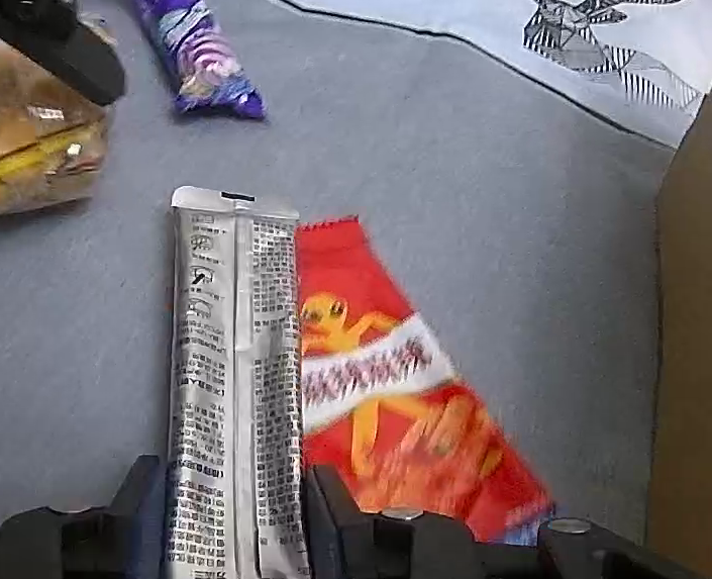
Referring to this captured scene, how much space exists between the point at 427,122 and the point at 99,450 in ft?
0.648

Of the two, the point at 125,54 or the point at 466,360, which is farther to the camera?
the point at 125,54

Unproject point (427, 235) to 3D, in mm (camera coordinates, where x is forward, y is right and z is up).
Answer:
(266, 25, 19)

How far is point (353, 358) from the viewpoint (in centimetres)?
21.5

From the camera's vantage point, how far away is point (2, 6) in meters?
0.135

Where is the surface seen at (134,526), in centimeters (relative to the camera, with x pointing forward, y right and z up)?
(9.5, -2.9, -3.2)

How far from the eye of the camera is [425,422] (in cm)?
20.4

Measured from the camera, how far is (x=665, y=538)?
0.186m

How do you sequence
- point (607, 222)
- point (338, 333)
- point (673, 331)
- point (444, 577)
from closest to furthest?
point (444, 577), point (338, 333), point (673, 331), point (607, 222)

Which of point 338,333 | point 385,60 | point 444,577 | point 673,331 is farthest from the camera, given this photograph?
point 385,60

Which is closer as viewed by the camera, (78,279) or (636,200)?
(78,279)

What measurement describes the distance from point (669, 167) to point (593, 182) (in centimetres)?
5.7

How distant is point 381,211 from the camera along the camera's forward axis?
271 millimetres

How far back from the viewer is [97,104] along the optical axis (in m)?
0.177

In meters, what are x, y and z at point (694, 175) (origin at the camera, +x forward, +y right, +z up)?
(0.275, 0.135, 0.044)

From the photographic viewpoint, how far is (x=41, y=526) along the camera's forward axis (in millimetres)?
84

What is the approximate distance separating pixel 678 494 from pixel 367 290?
112 mm

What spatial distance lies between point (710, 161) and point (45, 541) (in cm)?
26.0

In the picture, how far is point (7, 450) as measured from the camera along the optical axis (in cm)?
17.7

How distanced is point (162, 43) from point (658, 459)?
249 millimetres

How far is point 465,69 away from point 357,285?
0.161 metres

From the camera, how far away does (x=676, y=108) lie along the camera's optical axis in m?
0.380

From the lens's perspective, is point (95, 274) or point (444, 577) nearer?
point (444, 577)
